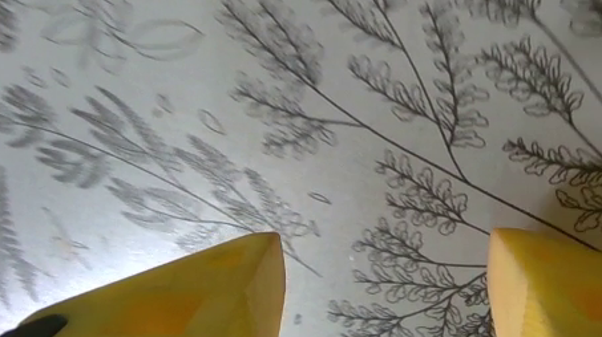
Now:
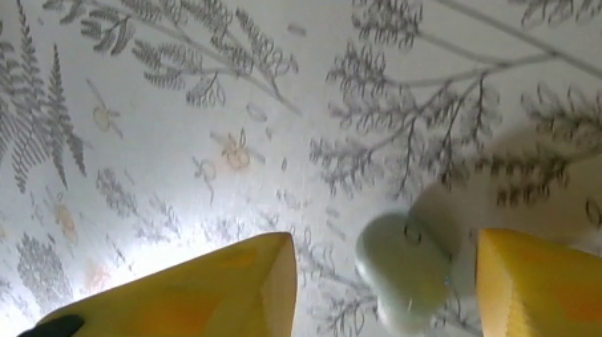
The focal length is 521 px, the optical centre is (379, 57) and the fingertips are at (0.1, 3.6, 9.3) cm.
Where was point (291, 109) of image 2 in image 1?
[309, 270]
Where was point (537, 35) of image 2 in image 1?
[590, 238]
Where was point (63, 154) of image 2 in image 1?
[6, 277]
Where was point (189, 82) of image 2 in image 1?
[181, 228]
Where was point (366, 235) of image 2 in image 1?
out of view
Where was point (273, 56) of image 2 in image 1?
[289, 218]
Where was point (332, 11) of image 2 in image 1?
[364, 186]
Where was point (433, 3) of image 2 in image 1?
[480, 196]
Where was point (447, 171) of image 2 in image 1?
out of view
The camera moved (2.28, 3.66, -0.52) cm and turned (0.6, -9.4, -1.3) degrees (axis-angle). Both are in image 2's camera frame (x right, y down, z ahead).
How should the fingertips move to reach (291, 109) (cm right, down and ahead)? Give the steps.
Same point in image 1: (309, 270)
Lens distortion: small
With the camera's turn undone = (309, 270) rotated by (-0.6, 9.4, 1.3) degrees = (390, 274)
Disparity in y = 274 - 109 = 165 px
Pixels from centre = 274 - 57 = 217 px
Depth = (focal length · move down - pixels from centre · move ahead) / disparity = (521 · 3.66 - 217 · (-0.52)) / 165 = (1906.86 - (-112.84)) / 165 = 2019.7 / 165 = 12.2 cm
Right of the camera = (x - centre x) · depth / focal length = (291 - 379) · 12.2 / 521 = -2.1 cm
Down from the camera = (y - centre y) · depth / focal length = (109 - 57) · 12.2 / 521 = 1.2 cm
Offset = (right, down, depth) - fingertips = (-2.1, 1.2, 12.2) - (0.1, 3.6, 9.3) = (-2.2, -2.4, 2.9) cm
Would closing now pinch that exact spot? no
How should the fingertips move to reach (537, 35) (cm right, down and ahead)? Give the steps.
Same point in image 1: (590, 238)
Lens distortion: small
With the camera's turn undone = (590, 238) rotated by (-0.6, 9.4, 1.3) degrees = (694, 266)
Disparity in y = 266 - 35 = 231 px
Pixels from centre = 266 - 57 = 209 px
Depth = (focal length · move down - pixels from centre · move ahead) / disparity = (521 · 3.66 - 209 · (-0.52)) / 231 = (1906.86 - (-108.68)) / 231 = 2015.54 / 231 = 8.7 cm
Right of the camera = (x - centre x) · depth / focal length = (537 - 379) · 8.7 / 521 = 2.6 cm
Down from the camera = (y - centre y) · depth / focal length = (35 - 57) · 8.7 / 521 = -0.4 cm
Offset = (right, down, depth) - fingertips = (2.6, -0.4, 8.7) - (0.1, 3.6, 9.3) = (2.5, -4.0, -0.6) cm
Would closing now pinch that exact spot? no
